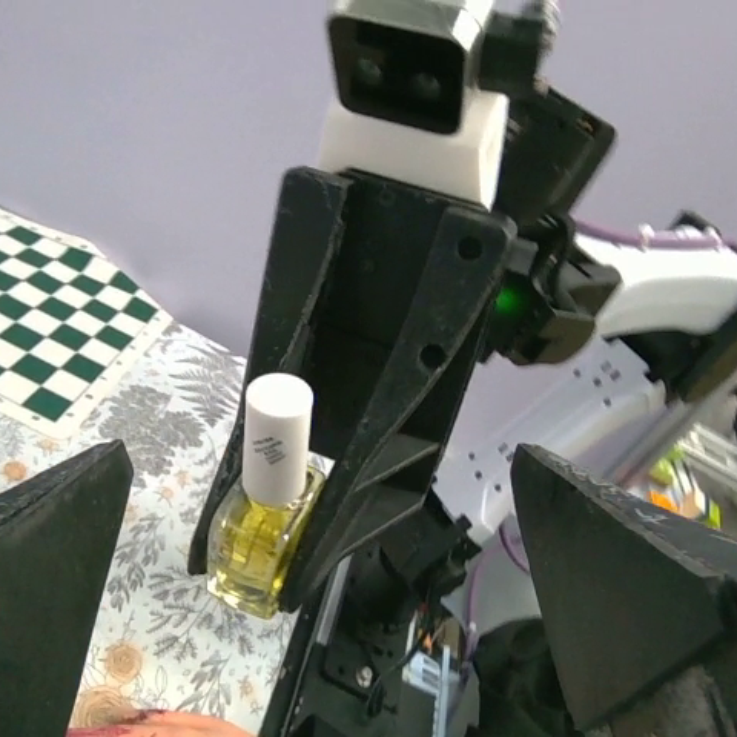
Q1. Seen in this image, does the gripper lie left or right of the bottle?
(A) right (B) left
A1. (A)

Q2. Which way, up or down in the image, would the white cap at column 278, row 398 have to slide to end up at the bottle?
(A) down (B) up
A2. (A)

